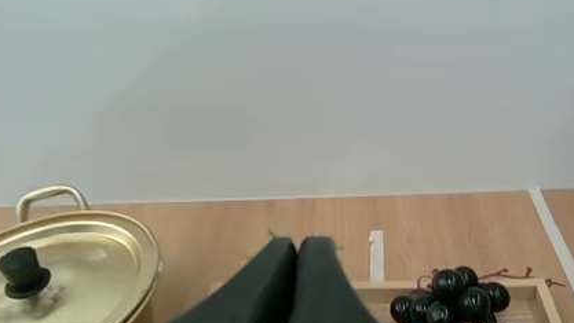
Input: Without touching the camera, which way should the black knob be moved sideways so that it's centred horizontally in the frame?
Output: right
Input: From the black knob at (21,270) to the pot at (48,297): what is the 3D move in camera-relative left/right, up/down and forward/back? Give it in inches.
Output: right: 0.6, down: 0.8, forward: 0.2
